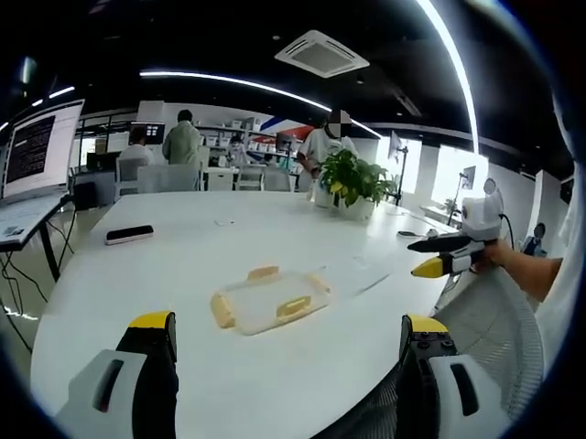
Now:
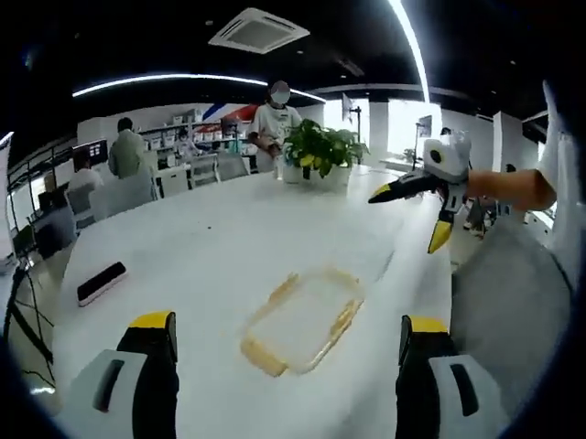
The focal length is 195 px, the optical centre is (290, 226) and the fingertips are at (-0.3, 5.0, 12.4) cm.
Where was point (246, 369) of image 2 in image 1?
[205, 314]
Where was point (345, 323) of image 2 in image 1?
[297, 312]
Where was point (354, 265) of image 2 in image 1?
[334, 280]
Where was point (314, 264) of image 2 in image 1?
[299, 268]
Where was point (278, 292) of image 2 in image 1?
[256, 274]
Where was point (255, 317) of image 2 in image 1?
[232, 286]
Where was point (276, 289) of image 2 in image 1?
[255, 270]
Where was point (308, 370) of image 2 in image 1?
[250, 334]
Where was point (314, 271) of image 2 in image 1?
[296, 272]
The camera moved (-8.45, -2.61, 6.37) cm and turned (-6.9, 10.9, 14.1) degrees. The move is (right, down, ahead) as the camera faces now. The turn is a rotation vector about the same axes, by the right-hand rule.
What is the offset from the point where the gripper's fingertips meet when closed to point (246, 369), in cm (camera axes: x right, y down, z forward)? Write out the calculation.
Match in image 1: (205, 314)
Lens distortion: noticeable, but triangulation still works here
With the camera's turn undone = (205, 314) rotated by (6.9, -10.9, -14.1) degrees = (186, 317)
Shift in x = 186 − 246 = -60 px
Pixels from centre = 186 − 290 = -104 px
Depth = (focal length × move right − pixels from centre × move ahead) / shift = (195 × (-8.45) − (-104) × 6.37) / (-60) = (-1647.75 − (-662.48)) / (-60) = -985.27 / (-60) = 16.4 cm
Right of the camera ≈ -4.8 cm
Down from the camera ≈ 15.5 cm
From the fingertips = (right, down, depth) − fingertips = (-4.8, 15.5, 16.4) − (-0.3, 5.0, 12.4) = (-4.5, 10.5, 4.0) cm
Between the fingers? no
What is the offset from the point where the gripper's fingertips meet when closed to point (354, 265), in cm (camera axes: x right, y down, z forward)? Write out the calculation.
Match in image 1: (334, 280)
Lens distortion: small
With the camera's turn undone = (334, 280) rotated by (6.9, -10.9, -14.1) degrees = (304, 247)
Shift in x = 304 − 354 = -50 px
Pixels from centre = 304 − 290 = 14 px
Depth = (focal length × move right − pixels from centre × move ahead) / shift = (195 × (-8.45) − 14 × 6.37) / (-50) = (-1647.75 − 89.18) / (-50) = -1736.93 / (-50) = 34.7 cm
Right of the camera ≈ 12.2 cm
Down from the camera ≈ 7.4 cm
From the fingertips = (right, down, depth) − fingertips = (12.2, 7.4, 34.7) − (-0.3, 5.0, 12.4) = (12.5, 2.4, 22.3) cm
Between the fingers? no
